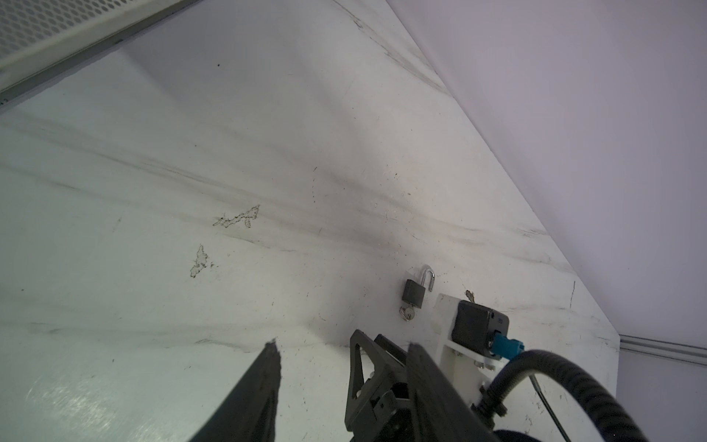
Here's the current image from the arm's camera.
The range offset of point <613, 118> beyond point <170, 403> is 0.175 metres.
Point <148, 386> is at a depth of 0.208 metres.
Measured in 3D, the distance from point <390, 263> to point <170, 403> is 0.266 metres.
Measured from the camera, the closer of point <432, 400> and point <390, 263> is point <432, 400>.
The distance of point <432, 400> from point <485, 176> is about 0.494 metres.
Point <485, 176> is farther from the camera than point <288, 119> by 0.180 metres.
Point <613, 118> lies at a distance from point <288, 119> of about 0.497 metres.
